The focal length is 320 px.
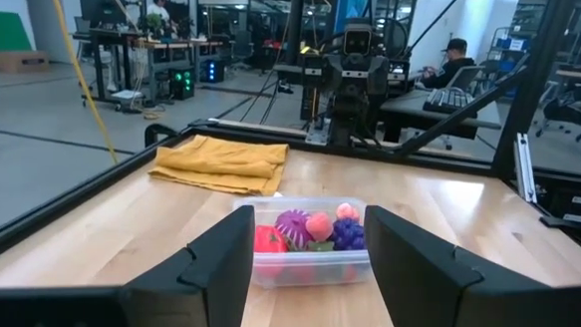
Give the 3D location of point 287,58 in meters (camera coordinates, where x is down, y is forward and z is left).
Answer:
(-0.414, 1.276, 0.012)

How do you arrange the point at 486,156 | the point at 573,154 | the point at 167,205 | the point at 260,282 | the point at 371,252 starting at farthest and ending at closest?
the point at 573,154
the point at 486,156
the point at 167,205
the point at 260,282
the point at 371,252

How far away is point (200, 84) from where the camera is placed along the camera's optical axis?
5.796 m

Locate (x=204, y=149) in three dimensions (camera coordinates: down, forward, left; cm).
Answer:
(-3.1, 68.6, 18.3)

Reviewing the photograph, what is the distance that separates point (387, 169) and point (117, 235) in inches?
21.22

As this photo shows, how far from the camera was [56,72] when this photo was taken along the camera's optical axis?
5642mm

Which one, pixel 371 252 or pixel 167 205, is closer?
pixel 371 252

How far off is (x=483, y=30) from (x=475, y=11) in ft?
0.855

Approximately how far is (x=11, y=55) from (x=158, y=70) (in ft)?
9.259

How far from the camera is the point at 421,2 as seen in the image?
4028mm

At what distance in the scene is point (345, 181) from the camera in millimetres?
628

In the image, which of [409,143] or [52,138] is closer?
[409,143]

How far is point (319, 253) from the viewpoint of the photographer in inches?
12.68

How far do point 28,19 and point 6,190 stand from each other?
196.81 inches

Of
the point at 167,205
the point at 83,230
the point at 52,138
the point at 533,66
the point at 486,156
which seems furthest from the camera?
the point at 52,138

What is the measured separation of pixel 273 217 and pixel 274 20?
5696mm

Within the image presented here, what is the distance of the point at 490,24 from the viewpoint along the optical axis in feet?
13.605

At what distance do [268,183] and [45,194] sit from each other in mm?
2226

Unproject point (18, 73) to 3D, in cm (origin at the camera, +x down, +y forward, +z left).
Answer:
(-157.9, 548.4, 476.3)

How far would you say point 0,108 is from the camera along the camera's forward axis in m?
3.754

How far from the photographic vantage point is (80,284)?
1.024 ft

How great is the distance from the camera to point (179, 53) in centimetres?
524.8

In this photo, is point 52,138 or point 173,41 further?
point 173,41
